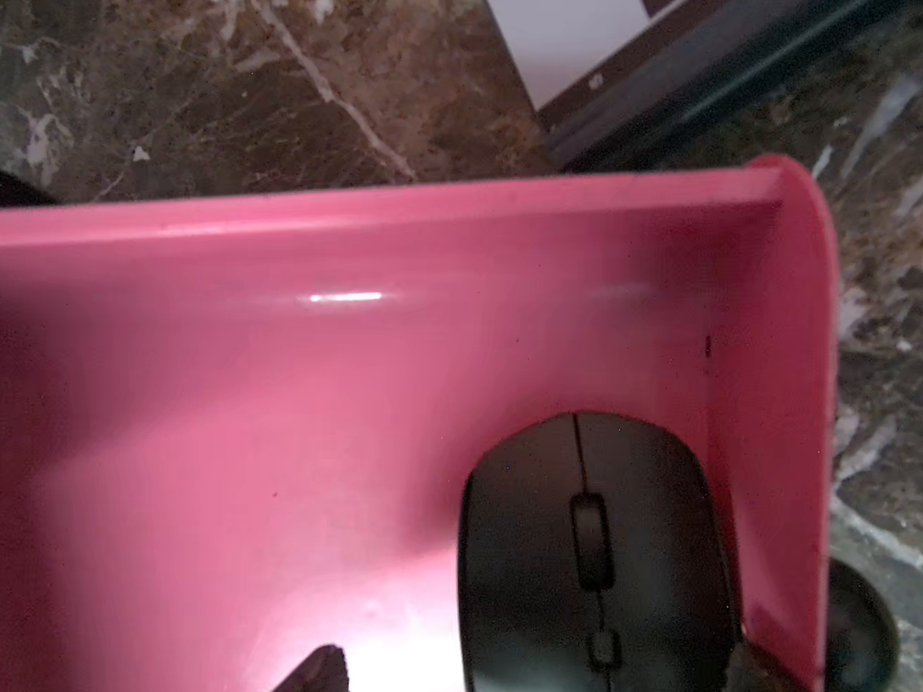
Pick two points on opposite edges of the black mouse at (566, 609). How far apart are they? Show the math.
Physical size ≈ 5.6 cm
Edge pixels: (460, 609), (733, 609)
Size in the image = 733 - 460 = 273 px
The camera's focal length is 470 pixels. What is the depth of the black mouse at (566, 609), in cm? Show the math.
Depth = focal length * physical size / size in the image = 470 * 5.6 / 273 = 9.6 cm
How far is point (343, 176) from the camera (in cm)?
16.3
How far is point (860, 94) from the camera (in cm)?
11.5
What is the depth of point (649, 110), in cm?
9.7
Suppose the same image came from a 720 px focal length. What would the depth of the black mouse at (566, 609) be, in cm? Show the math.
Depth = focal length * physical size / size in the image = 720 * 5.6 / 273 = 14.8 cm
